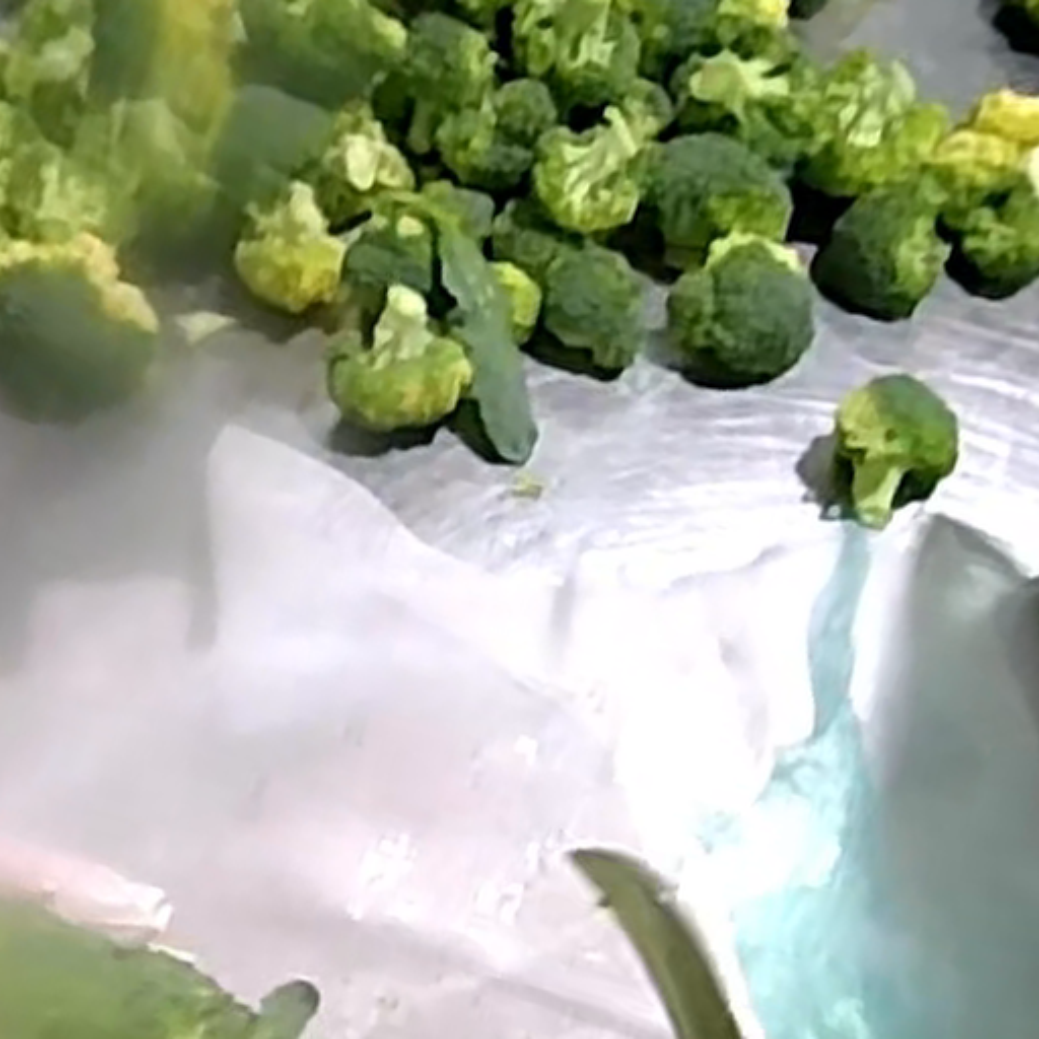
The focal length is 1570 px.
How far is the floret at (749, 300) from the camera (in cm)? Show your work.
Edges: (740, 232), (740, 386)
Actual size ≈ 6.4 cm
Size in pixels = 386 − 232 = 154 px
Depth = focal length × actual size ÷ size in pixels = 1570 × 6.4 ÷ 154 = 65.2 cm
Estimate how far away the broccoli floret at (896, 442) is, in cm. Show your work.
Edges: (880, 376), (880, 528)
Actual size ≈ 6.1 cm
Size in pixels = 528 − 376 = 152 px
Depth = focal length × actual size ÷ size in pixels = 1570 × 6.1 ÷ 152 = 63.0 cm
